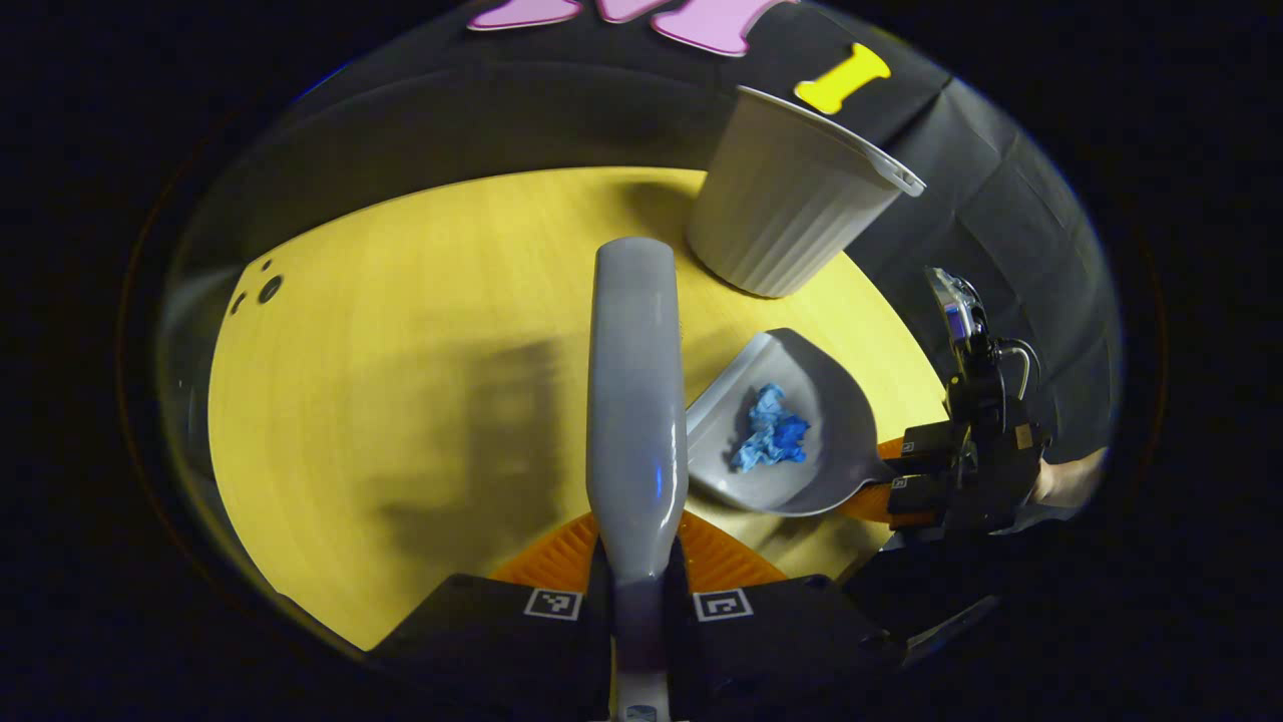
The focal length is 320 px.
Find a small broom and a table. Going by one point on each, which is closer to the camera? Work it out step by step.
Small broom: pixel (634, 391), depth ≈ 10.8 cm
Table: pixel (421, 300), depth ≈ 26.2 cm
Comparison: 10.8 < 26.2
Answer: small broom
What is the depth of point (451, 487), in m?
0.20
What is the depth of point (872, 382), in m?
0.33
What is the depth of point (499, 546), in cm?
18.6
